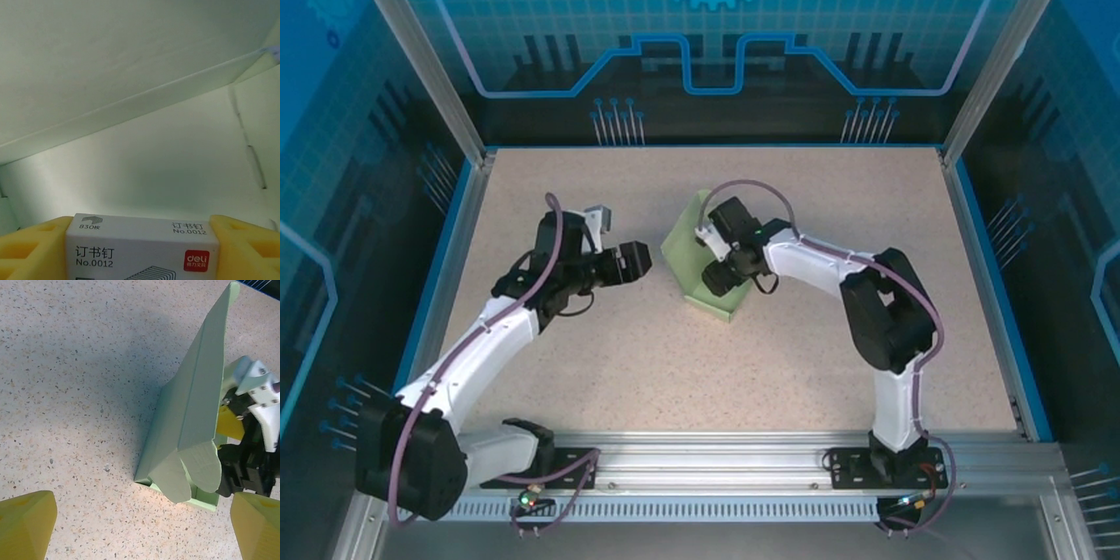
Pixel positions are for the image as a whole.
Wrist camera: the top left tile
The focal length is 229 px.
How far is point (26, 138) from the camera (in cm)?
9.9
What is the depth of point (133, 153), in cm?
13.1
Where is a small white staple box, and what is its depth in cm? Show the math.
Pixel: (143, 248)
Opposite edges: (66, 246), (219, 246)
Size in pixels = 219 - 66 = 153 px
True size ≈ 5.1 cm
Depth = focal length × true size / size in pixels = 229 × 5.1 / 153 = 7.6 cm
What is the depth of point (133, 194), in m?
0.131
